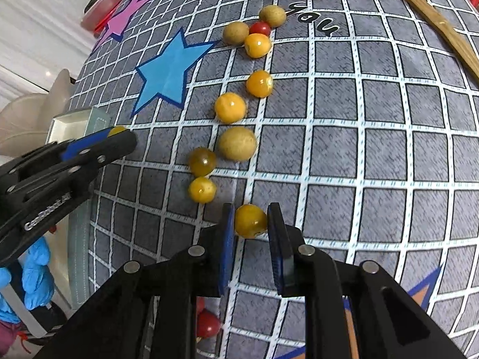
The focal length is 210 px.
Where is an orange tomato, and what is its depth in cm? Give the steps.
Position in the image: (229, 108)
Edges: (215, 115), (244, 100)
Size in the image = sqrt((244 - 215)**2 + (115 - 100)**2) = 33 px
Real size ~ 2.5 cm
Depth = focal length * real size / size in the image = 210 * 2.5 / 33 = 15.9 cm
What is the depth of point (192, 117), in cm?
19.1
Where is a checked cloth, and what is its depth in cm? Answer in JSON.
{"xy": [394, 128], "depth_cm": 12.8}
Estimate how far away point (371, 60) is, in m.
0.146
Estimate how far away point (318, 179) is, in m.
0.140
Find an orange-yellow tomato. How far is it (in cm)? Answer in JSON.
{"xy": [250, 220], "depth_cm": 11.3}
